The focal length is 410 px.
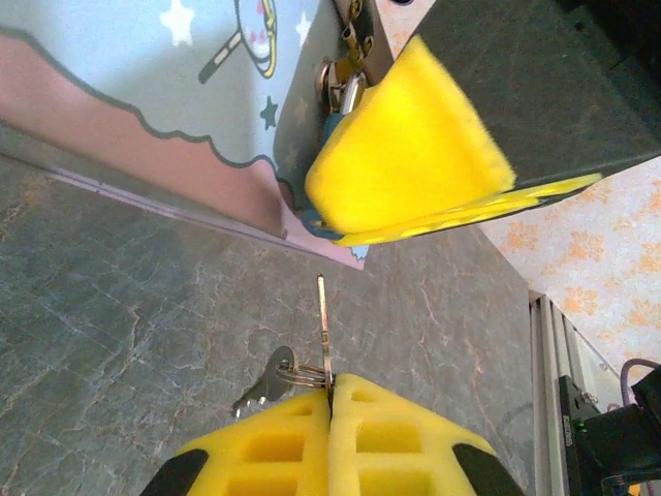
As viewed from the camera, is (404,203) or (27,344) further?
(27,344)

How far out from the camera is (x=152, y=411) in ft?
0.54

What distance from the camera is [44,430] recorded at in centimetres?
13.9

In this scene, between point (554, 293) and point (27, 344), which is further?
point (554, 293)

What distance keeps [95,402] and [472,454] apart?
0.15 meters

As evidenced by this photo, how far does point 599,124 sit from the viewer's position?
82 mm

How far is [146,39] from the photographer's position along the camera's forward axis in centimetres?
5.8

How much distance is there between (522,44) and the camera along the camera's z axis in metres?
0.08

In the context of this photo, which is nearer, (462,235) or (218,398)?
(218,398)

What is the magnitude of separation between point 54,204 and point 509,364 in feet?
1.39

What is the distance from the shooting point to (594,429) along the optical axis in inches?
15.68

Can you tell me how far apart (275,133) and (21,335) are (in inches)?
5.24

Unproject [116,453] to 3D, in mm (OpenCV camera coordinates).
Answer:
(-77, 75, 149)

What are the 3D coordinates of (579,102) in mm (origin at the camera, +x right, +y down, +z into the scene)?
(52, -30, 82)

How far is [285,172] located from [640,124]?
2.99 inches

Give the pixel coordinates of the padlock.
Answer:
(333, 122)

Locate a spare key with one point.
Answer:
(263,383)

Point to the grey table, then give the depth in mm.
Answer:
(124, 341), 175 mm

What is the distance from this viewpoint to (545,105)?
0.08 metres

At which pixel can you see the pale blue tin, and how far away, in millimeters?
(146, 93), 59 millimeters

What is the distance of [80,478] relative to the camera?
0.451 ft
